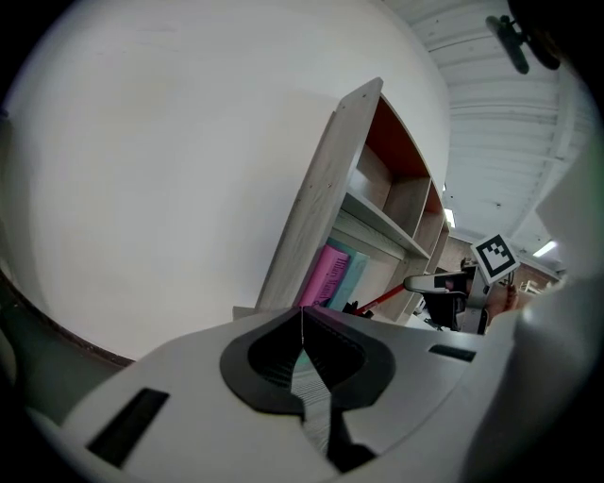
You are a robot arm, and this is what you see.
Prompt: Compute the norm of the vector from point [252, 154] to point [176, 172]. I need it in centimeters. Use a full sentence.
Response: The Euclidean distance from point [252, 154] to point [176, 172] measures 14.8 cm.

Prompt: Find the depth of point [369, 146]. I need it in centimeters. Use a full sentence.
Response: From the lens, point [369, 146] is about 34.7 cm away.

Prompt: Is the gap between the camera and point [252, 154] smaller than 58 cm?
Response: Yes

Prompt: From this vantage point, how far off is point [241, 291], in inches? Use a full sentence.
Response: From the lens, point [241, 291] is about 12.6 in away.

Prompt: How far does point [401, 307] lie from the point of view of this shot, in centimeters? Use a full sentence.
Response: Along the camera's viewing axis, point [401, 307] is 54.9 cm out.

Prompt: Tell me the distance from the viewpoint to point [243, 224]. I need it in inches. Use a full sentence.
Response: The camera is separated from point [243, 224] by 11.0 in.

